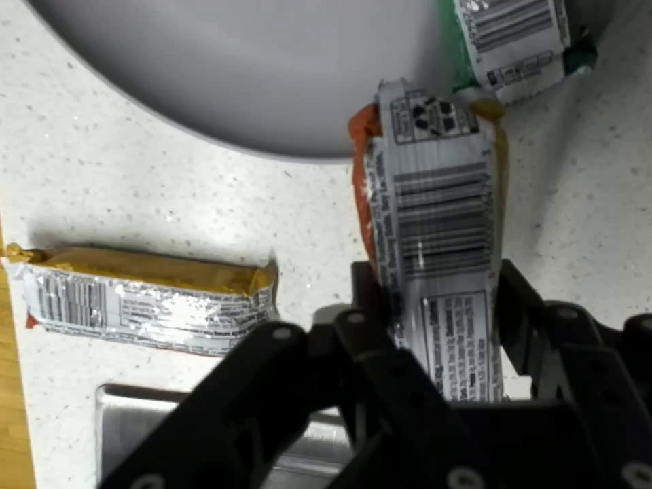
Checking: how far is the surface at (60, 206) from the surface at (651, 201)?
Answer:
~0.265 m.
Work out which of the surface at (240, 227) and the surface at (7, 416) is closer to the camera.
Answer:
The surface at (240, 227).
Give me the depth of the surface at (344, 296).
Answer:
~0.241 m.
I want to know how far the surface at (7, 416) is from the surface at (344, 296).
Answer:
~1.726 m.
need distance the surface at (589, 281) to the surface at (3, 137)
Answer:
~0.272 m.
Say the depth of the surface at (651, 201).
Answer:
~0.208 m.
